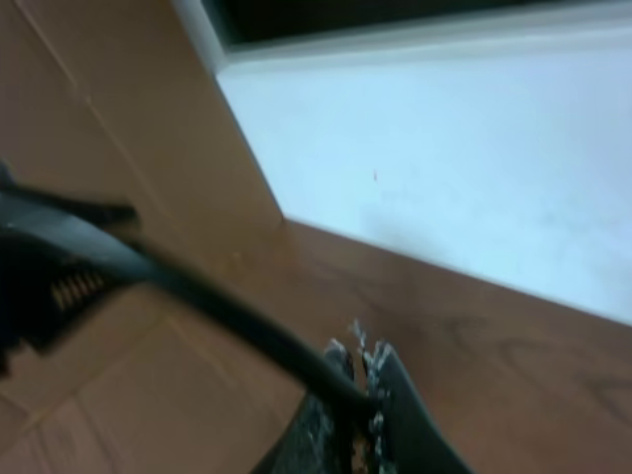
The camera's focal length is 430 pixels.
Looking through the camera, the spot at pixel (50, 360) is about 77.7 cm away.
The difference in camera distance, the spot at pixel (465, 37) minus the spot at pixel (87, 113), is -29.6 cm.
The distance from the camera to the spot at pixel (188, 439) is 63.4 cm.
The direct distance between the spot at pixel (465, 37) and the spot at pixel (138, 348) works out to 77.0 cm.
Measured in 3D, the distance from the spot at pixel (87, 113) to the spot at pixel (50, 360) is 42.7 cm.
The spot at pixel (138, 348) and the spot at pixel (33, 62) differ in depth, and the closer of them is the spot at pixel (33, 62).
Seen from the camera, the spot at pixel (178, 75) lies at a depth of 82.0 cm.
